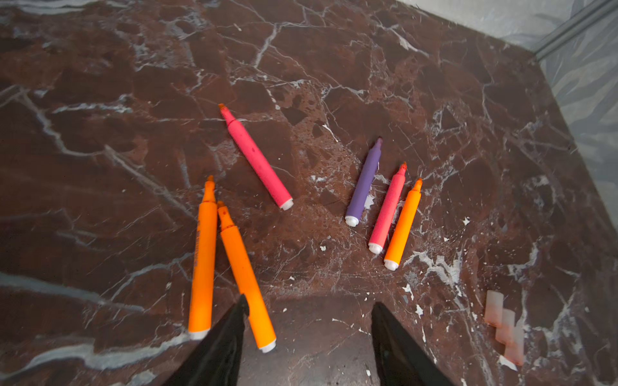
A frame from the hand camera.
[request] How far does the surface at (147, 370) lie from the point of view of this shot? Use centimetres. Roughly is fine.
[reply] 16
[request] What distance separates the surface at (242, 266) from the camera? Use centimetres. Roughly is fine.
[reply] 18
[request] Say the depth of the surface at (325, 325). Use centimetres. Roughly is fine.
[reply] 20
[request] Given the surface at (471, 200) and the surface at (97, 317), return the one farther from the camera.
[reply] surface at (471, 200)
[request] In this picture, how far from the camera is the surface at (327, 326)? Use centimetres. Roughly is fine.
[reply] 20
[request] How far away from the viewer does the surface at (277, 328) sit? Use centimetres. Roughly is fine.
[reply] 19
